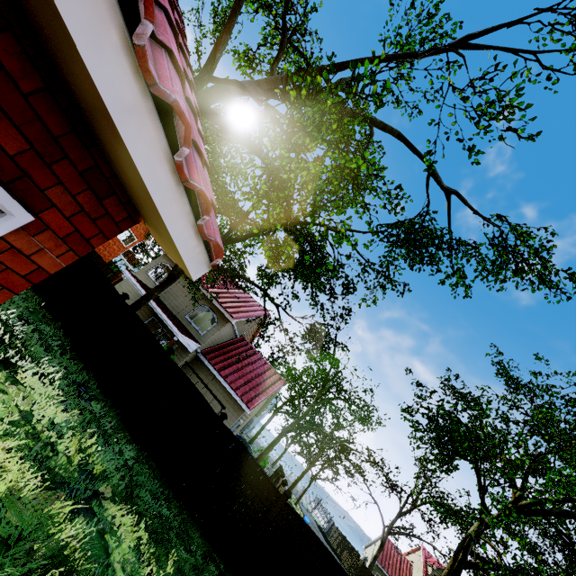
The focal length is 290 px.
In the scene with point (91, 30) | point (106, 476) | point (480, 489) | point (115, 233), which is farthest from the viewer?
point (480, 489)

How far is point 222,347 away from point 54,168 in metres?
20.6

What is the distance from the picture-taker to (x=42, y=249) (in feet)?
6.90

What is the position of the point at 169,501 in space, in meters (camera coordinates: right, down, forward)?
(-3.18, 5.75, 7.75)

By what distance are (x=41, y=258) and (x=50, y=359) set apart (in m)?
8.43

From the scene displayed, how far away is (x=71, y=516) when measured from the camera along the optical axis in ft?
15.7

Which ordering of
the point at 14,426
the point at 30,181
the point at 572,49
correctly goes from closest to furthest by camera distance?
the point at 30,181 < the point at 14,426 < the point at 572,49

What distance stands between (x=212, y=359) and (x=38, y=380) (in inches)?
529

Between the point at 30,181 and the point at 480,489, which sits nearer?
the point at 30,181

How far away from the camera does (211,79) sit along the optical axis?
11.0 meters

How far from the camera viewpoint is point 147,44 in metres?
1.39

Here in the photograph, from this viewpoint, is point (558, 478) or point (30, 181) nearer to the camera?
point (30, 181)

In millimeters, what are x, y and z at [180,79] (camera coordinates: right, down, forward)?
(-655, -1268, 1753)

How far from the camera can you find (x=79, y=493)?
508 centimetres

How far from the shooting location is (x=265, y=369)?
22.2 m

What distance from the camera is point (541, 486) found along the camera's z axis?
7207mm

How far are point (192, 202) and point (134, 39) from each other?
74.1 inches

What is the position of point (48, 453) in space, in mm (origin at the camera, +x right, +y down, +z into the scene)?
(-4167, 2869, 5004)

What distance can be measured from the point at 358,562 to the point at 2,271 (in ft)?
164

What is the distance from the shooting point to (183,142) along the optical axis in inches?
67.2

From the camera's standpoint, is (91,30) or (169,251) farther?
(169,251)

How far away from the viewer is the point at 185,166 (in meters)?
1.86

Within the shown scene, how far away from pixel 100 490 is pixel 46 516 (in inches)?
94.4
